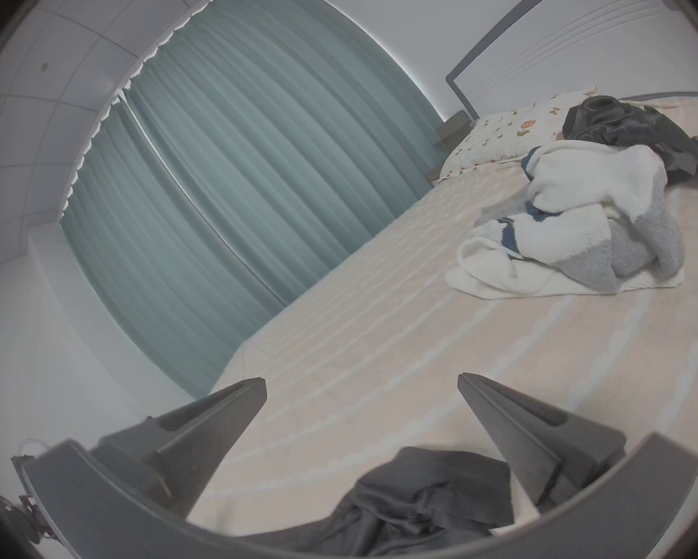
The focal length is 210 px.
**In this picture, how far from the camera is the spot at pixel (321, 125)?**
Relative to the camera, the spot at pixel (321, 125) sits at a depth of 45.8 in.

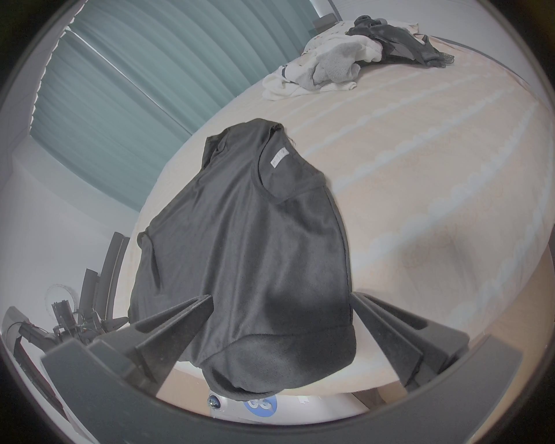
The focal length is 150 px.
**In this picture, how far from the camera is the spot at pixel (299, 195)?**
Relative to the camera, the spot at pixel (299, 195) sits at a depth of 6.4 in.

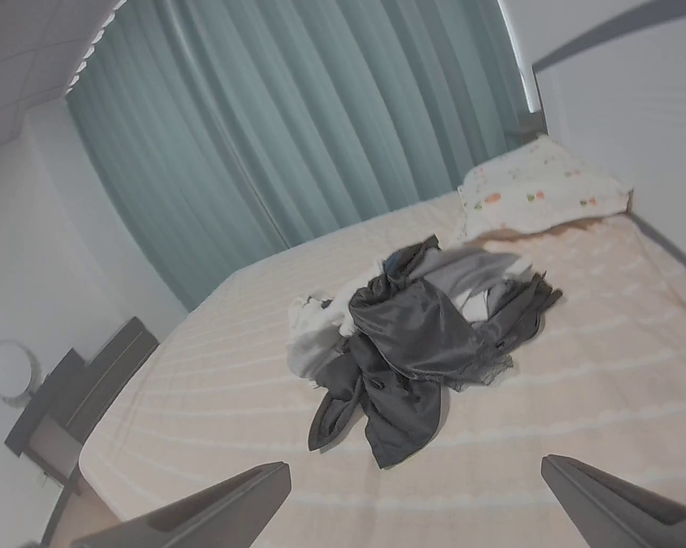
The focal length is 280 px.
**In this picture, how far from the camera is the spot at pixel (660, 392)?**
Relative to the camera, the spot at pixel (660, 392) sits at a depth of 6.4 in.

